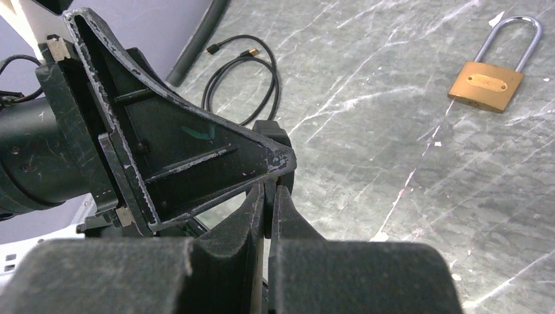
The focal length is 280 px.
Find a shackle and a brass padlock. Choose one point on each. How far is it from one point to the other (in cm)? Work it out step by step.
Shackle: at (525, 19), depth ≈ 31.7 cm
Brass padlock: at (486, 82), depth ≈ 30.6 cm
Difference across the image ≈ 9.0 cm
Depth difference = 31.7 − 30.6 = 1.1 cm
Distance = √(difference across the image² + depth difference²) = √(9.0² + 1.1²) = 9.1 cm
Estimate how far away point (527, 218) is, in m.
0.272
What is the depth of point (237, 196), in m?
0.430
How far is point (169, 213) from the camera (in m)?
0.136
